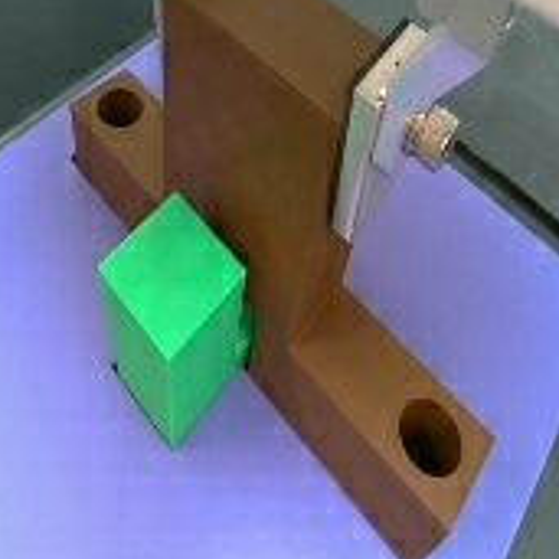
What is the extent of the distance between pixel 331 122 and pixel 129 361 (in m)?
0.089

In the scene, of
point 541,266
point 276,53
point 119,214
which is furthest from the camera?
point 541,266

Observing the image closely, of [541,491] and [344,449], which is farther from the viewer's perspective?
[541,491]

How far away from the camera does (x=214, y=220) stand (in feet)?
0.542

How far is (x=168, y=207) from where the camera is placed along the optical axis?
157 mm

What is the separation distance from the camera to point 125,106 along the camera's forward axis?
0.219 meters

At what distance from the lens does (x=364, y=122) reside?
0.108 m

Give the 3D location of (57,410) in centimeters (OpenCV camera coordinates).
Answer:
(-7.7, 3.4, 17.4)

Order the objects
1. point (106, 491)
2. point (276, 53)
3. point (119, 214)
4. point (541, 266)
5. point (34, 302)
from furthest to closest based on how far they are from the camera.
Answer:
point (541, 266), point (119, 214), point (34, 302), point (106, 491), point (276, 53)

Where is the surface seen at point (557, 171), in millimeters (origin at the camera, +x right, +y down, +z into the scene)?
(165, -49, 313)

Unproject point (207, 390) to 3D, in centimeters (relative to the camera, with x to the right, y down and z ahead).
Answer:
(-2.4, 2.8, 17.3)

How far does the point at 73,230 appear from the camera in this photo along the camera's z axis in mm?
206

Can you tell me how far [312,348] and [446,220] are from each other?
102 millimetres

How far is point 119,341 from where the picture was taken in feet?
0.522

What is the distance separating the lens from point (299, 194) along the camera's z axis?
0.132m

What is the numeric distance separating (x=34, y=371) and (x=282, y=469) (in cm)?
9.2

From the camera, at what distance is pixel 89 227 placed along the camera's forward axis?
0.681 ft

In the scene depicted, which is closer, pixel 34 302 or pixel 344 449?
pixel 344 449

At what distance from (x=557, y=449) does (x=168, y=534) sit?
0.195 meters

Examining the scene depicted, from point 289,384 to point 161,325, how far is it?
0.055 metres

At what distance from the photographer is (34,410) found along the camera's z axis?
173 millimetres

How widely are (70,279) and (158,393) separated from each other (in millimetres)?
67
